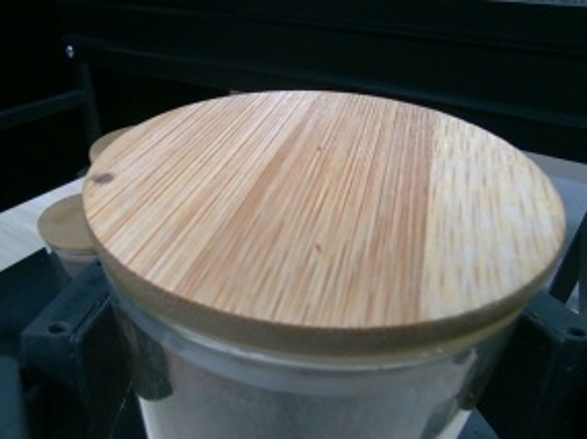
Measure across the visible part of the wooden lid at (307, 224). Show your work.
True span ≈ 6.3 cm
Edges: (89, 224), (563, 224)
Apparent span = 563 − 89 = 474 px
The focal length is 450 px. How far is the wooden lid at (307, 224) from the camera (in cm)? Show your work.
Distance from the camera = focal length × true span / apparent span = 450 × 6.3 / 474 = 6.0 cm
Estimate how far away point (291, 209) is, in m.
0.062
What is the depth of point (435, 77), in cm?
23.7
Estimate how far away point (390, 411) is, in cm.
5.4
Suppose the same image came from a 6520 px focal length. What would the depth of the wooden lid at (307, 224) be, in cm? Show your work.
Distance from the camera = focal length × true span / apparent span = 6520 × 6.3 / 474 = 86.7 cm
